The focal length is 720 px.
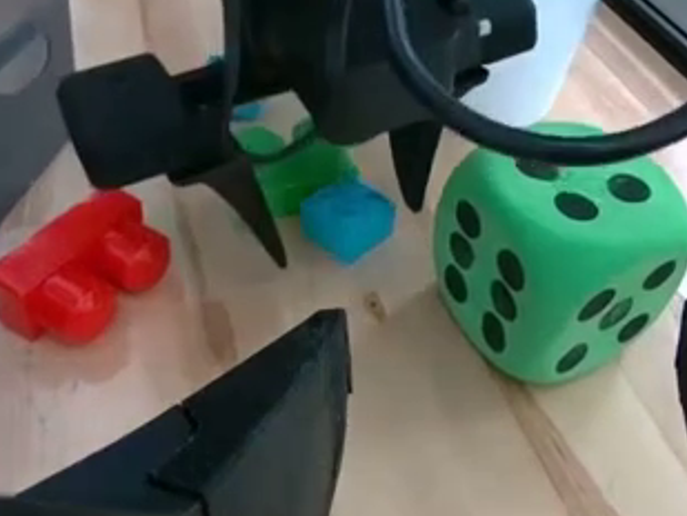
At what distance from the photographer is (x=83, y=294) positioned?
295 millimetres

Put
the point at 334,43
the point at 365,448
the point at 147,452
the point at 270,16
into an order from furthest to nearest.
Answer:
the point at 365,448 > the point at 270,16 > the point at 334,43 > the point at 147,452

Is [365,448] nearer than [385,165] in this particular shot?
Yes

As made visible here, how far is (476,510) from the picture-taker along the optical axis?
262 millimetres

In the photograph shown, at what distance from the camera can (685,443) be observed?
0.916ft

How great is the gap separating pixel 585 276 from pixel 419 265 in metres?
0.11

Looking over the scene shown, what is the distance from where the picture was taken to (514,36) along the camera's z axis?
0.954 feet

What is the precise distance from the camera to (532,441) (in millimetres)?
281

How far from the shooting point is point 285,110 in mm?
422

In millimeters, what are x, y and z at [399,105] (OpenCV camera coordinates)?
(19, -51, 238)

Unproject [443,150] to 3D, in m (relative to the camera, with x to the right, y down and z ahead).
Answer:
(0.058, -0.062, 0.407)

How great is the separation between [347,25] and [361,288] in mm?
141

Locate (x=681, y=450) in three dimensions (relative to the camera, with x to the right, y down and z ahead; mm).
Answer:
(136, 78, 277)

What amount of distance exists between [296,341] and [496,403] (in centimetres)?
21.4

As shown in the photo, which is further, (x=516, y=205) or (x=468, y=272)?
(x=468, y=272)

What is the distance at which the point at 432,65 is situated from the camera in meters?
0.23

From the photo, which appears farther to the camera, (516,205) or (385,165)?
(385,165)

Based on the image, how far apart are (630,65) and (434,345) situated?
29.3 centimetres

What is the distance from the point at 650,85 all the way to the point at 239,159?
0.32 metres

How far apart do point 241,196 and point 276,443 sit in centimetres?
22.6

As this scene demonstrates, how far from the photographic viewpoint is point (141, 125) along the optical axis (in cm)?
25.6

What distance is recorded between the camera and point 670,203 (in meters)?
0.26

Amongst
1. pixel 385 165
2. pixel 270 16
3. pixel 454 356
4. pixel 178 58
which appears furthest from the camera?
pixel 178 58
